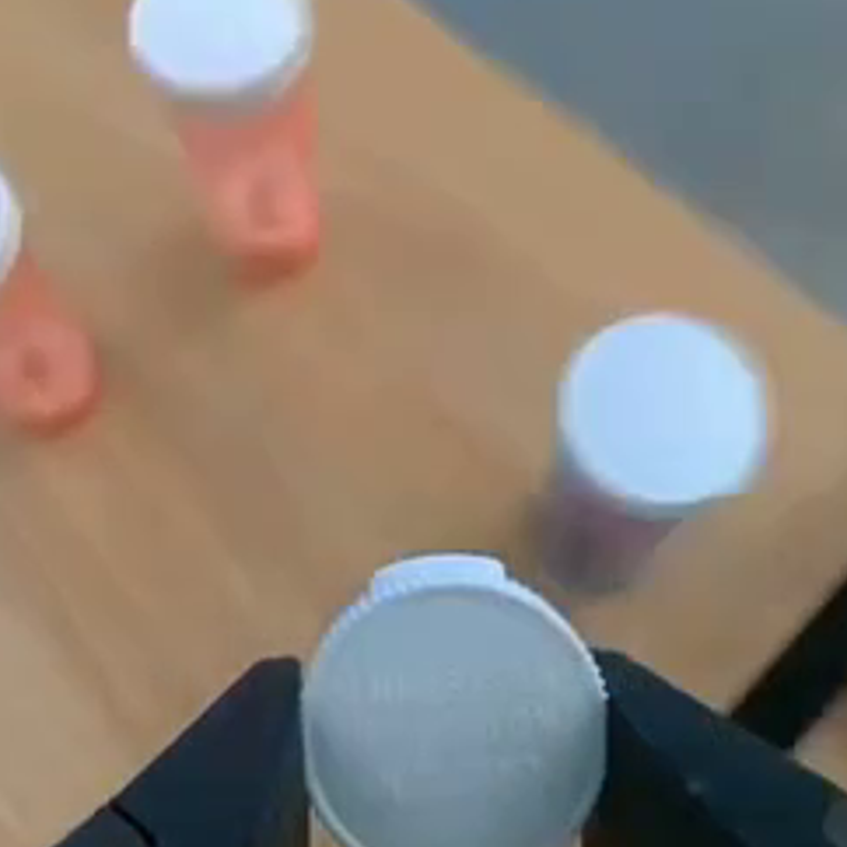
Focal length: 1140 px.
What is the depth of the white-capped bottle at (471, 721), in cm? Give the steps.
Actual size ≈ 2.5 cm
Opposite edges: (302, 721), (607, 721)
Apparent size = 607 − 302 = 305 px
Distance from the camera = focal length × actual size / apparent size = 1140 × 2.5 / 305 = 9.3 cm
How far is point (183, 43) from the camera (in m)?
0.161
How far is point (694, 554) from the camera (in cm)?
20.5
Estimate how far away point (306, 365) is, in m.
0.219
